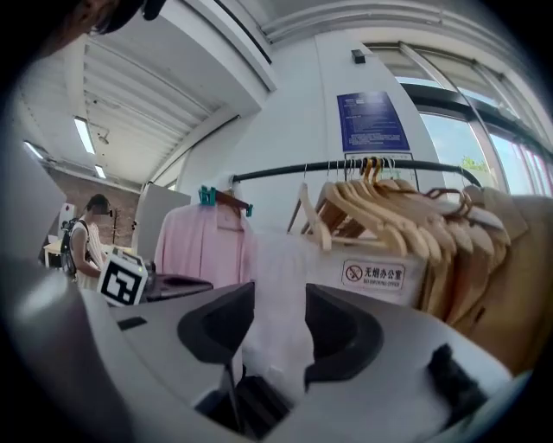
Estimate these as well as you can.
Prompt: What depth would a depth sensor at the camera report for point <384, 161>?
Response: 25.4 cm

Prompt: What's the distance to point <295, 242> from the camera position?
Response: 58.0 cm

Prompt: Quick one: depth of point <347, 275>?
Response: 45.1 cm

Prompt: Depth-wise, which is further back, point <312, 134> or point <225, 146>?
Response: point <225, 146>

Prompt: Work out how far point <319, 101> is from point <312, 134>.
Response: 29.8 cm

